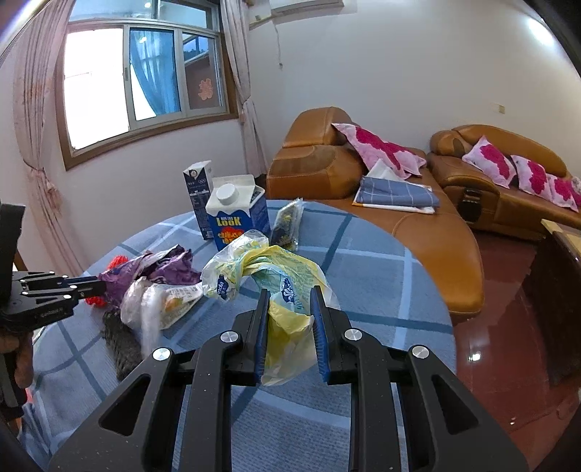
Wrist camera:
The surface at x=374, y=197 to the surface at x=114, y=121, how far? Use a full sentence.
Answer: Between the surface at x=374, y=197 and the surface at x=114, y=121, the distance is 66.6 in.
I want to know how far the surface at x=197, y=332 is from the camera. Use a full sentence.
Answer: From where the picture was taken, the surface at x=197, y=332 is about 8.4 in away.
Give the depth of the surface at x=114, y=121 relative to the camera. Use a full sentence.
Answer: In this image, the depth of the surface at x=114, y=121 is roughly 40.8 in.
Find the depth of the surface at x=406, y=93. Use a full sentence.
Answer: The surface at x=406, y=93 sits 66.7 in from the camera.
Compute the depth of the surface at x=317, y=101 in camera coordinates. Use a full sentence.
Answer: The scene depth at the surface at x=317, y=101 is 83.4 in.
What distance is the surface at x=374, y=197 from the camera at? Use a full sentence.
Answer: The distance from the camera to the surface at x=374, y=197 is 36.8 in.
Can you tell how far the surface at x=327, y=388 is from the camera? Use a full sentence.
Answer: The distance from the camera to the surface at x=327, y=388 is 5.8 in.
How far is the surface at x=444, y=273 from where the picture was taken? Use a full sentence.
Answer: The distance from the camera to the surface at x=444, y=273 is 22.4 in.
